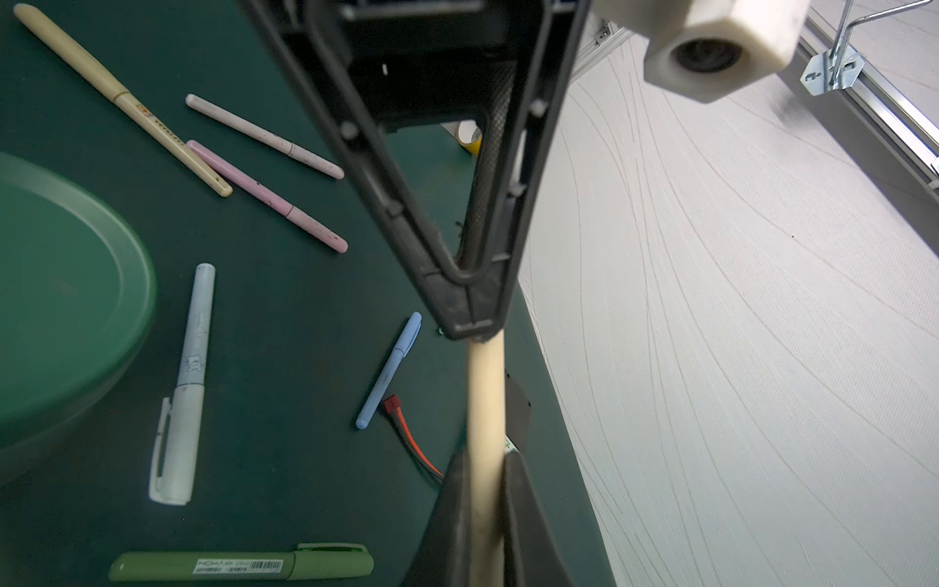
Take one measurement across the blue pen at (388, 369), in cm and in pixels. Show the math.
Real size ≈ 13.5 cm
Edge pixels: (357, 427), (420, 314)
Apparent size = sqrt((420 - 357)^2 + (427 - 314)^2) = 129 px
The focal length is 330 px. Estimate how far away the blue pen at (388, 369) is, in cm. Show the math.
Distance from the camera = focal length * real size / apparent size = 330 * 13.5 / 129 = 34.5 cm
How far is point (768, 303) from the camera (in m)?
0.486
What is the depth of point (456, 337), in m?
0.084
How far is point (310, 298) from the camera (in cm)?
29.1
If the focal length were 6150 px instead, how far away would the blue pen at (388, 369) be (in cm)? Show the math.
Distance from the camera = focal length * real size / apparent size = 6150 * 13.5 / 129 = 643.6 cm
